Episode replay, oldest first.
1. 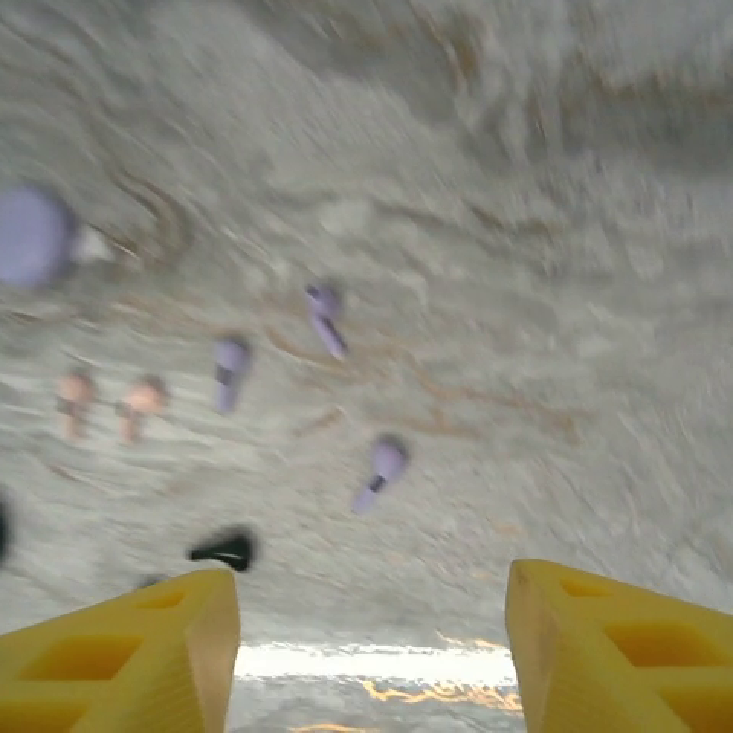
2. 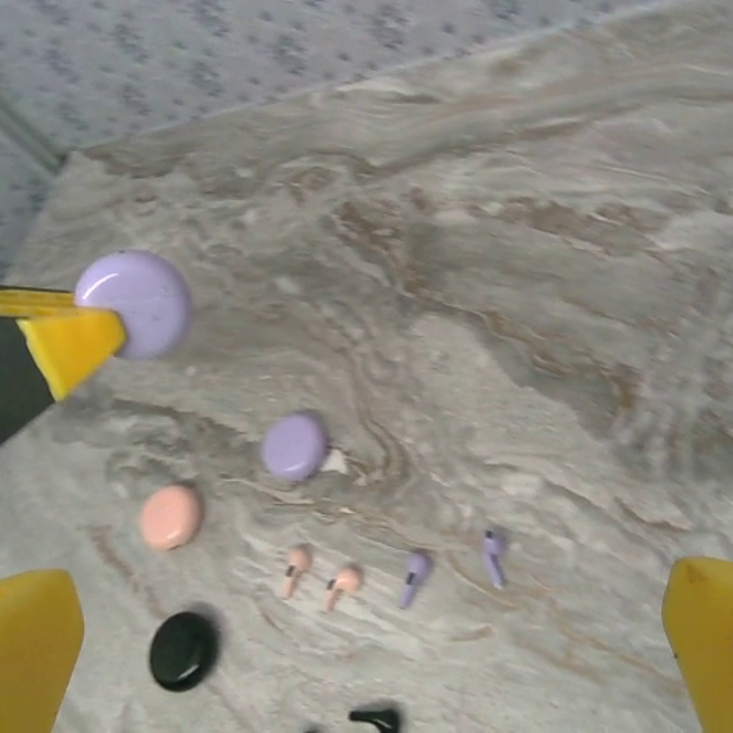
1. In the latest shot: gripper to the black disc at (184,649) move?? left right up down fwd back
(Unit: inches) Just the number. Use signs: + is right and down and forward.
-4.7, 10.4, 8.1
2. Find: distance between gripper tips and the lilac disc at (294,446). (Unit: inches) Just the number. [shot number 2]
13.3
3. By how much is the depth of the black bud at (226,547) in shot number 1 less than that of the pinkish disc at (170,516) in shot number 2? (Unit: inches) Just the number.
7.1
